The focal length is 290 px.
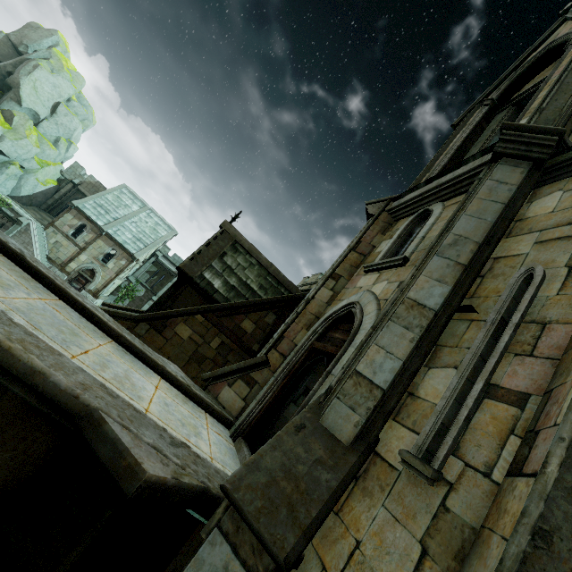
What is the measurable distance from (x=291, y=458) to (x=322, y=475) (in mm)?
383

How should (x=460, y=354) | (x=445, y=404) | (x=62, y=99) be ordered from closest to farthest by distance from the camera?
(x=445, y=404)
(x=460, y=354)
(x=62, y=99)

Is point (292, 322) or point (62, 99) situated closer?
point (292, 322)

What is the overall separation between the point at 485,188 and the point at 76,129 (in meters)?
44.2

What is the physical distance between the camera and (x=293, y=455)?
3377mm

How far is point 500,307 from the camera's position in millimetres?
3885

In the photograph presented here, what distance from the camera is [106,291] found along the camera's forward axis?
109ft

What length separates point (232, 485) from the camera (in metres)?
3.00

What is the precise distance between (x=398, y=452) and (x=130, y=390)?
158 inches

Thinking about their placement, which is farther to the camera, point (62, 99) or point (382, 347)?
point (62, 99)

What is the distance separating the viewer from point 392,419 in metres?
3.99

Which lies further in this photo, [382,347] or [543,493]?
[382,347]

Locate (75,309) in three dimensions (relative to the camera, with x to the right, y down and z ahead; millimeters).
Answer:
(-4367, 491, 5934)

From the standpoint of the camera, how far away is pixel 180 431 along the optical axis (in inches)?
183

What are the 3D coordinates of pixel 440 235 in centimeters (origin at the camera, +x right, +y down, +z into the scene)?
(269, -88, 500)

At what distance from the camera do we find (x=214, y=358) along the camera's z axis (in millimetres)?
10984

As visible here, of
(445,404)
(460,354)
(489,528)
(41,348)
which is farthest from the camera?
(460,354)

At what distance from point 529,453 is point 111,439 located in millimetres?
3735

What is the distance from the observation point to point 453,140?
9.73 metres

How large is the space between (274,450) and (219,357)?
8.07 m

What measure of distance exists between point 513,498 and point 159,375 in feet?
20.3

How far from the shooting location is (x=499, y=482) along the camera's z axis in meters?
2.59

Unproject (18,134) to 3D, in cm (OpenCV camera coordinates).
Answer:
(-2692, -1524, 2877)
